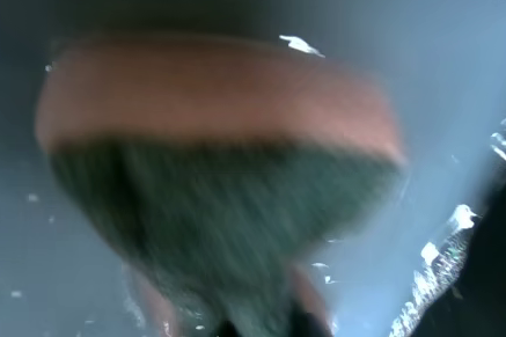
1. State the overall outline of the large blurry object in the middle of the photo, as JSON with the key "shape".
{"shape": "roughly triangular, wide at the top and narrowing toward the bottom"}
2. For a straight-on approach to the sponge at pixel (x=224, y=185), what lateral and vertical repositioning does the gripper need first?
left 0.3 inches; up 1.6 inches
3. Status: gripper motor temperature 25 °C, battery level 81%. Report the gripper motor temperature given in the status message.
25 °C
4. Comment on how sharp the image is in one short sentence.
The image is blurry, especially the large object in the middle.
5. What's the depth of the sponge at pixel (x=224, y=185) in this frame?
approximately 2.9 inches
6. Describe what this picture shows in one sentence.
A blurry close-up shows what looks like a sponge with a dark green layer and a reddish-brown layer, in front of a dark grey surface with shiny white specks.
